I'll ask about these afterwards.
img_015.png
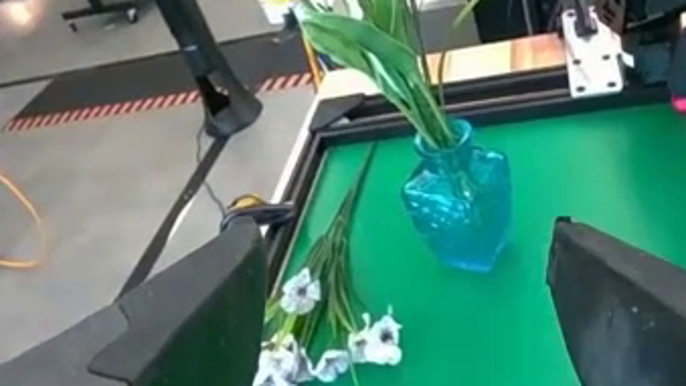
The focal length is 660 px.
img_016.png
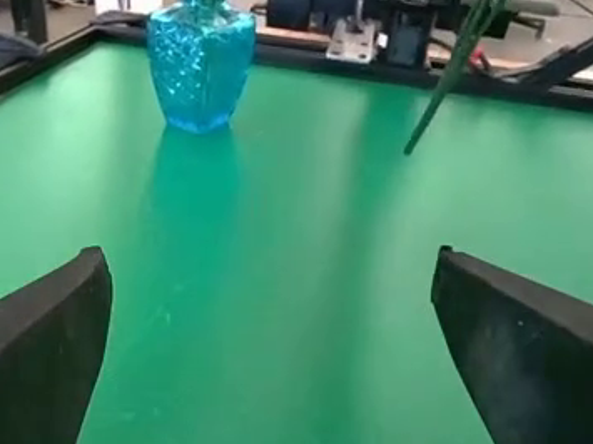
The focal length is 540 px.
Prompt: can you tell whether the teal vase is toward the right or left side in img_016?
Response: left

